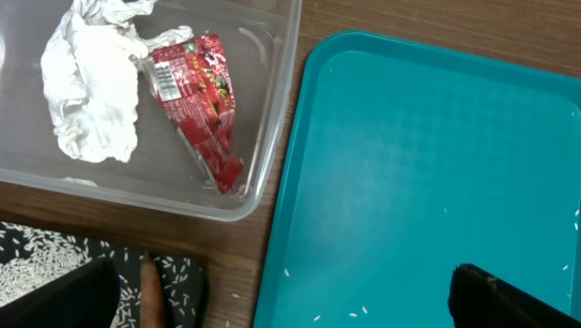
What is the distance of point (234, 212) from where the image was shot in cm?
21.0

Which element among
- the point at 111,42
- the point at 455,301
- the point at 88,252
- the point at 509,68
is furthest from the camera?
the point at 509,68

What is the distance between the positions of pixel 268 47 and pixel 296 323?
0.811 feet

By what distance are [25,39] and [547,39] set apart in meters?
0.503

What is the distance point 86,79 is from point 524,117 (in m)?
0.397

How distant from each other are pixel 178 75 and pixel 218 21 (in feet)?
0.221

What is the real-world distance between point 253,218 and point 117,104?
0.149 meters

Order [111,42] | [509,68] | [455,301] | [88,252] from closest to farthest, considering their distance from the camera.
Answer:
[455,301] → [111,42] → [88,252] → [509,68]

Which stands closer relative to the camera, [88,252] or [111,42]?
[111,42]

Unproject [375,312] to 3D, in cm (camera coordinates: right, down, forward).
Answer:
(7.5, 13.1, 31.1)

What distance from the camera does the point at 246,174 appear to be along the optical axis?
30.5 centimetres

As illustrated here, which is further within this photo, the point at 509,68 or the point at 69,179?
the point at 509,68

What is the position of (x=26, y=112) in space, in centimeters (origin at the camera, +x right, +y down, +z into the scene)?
(-23.2, -4.6, 29.8)

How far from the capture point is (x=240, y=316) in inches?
11.99

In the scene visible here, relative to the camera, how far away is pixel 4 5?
30.2 centimetres

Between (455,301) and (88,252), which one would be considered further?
(88,252)

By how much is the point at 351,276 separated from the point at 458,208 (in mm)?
118

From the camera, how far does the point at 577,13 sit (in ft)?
1.170

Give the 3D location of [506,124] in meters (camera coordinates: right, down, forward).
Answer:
(0.210, -0.038, 0.337)

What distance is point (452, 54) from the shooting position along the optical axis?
12.80 inches

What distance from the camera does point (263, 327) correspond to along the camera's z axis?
0.982ft

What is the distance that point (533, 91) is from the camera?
34.1 cm

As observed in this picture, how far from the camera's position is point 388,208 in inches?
12.62
